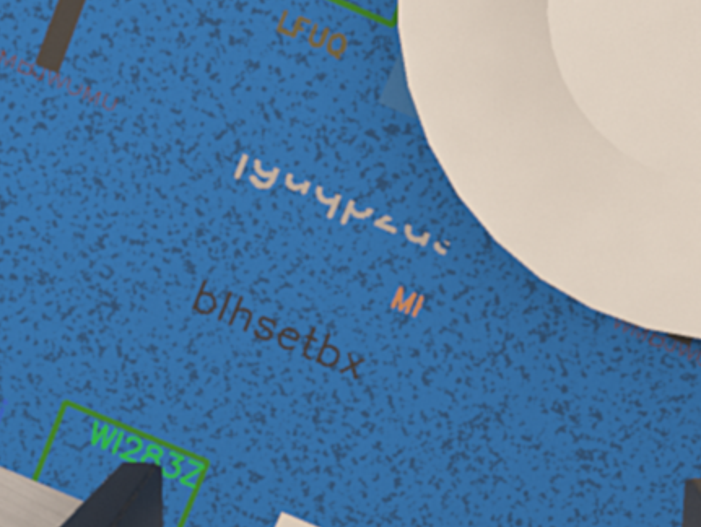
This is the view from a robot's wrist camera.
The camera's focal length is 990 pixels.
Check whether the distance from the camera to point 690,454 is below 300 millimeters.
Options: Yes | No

Yes

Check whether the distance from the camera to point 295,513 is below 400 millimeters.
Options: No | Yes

Yes

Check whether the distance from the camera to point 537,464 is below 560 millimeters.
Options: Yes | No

Yes

